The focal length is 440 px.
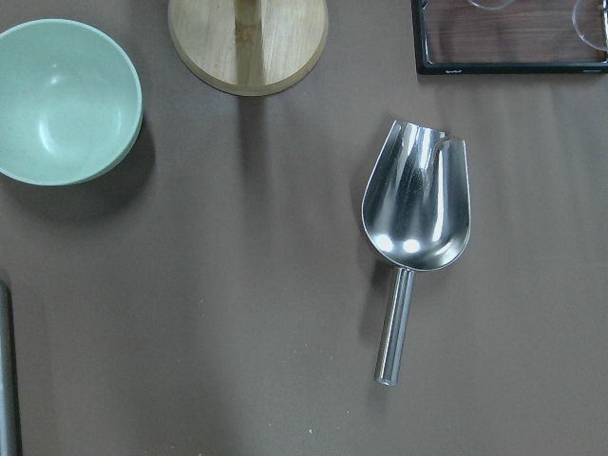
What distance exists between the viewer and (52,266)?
1.250 ft

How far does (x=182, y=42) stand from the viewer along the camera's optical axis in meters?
0.40

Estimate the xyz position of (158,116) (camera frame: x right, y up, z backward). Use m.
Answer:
(-0.135, 0.101, -0.403)

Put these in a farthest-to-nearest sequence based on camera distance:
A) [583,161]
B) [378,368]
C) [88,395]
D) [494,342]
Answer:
1. [583,161]
2. [494,342]
3. [88,395]
4. [378,368]

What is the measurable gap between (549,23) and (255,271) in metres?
0.39

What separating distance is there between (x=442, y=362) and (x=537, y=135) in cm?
24.2

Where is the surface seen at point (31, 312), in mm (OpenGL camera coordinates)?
(-234, -73, -376)

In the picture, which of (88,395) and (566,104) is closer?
(88,395)

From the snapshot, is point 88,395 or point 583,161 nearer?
point 88,395

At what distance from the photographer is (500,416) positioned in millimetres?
404

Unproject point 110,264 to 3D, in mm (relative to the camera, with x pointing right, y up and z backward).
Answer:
(-171, -33, -386)

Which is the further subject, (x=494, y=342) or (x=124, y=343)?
(x=494, y=342)

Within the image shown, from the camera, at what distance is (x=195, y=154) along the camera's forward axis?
1.322 feet

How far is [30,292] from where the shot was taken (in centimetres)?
37.7

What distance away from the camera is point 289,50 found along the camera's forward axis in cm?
41.0

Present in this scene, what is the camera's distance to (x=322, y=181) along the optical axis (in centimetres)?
41.1

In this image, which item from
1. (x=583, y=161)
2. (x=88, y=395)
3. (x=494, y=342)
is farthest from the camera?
(x=583, y=161)

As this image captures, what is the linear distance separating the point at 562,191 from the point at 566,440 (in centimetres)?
23.6

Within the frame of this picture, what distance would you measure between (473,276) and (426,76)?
0.656 feet

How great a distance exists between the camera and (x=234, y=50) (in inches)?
15.97

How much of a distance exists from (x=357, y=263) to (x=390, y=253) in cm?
4.0

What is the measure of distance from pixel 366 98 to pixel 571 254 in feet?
0.82

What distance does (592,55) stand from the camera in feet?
1.46
